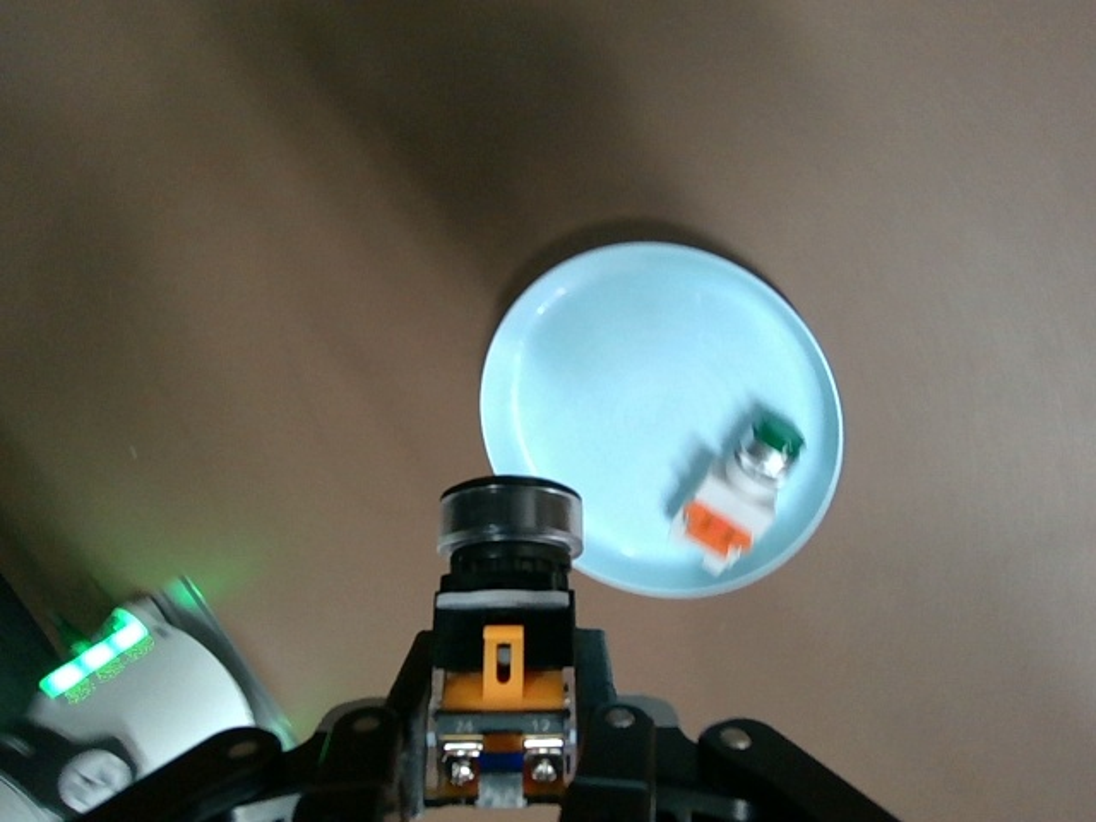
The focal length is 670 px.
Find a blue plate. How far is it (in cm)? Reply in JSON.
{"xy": [634, 360], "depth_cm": 33.3}
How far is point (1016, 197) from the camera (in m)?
0.256
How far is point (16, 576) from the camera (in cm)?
66.5
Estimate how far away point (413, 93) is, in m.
0.334
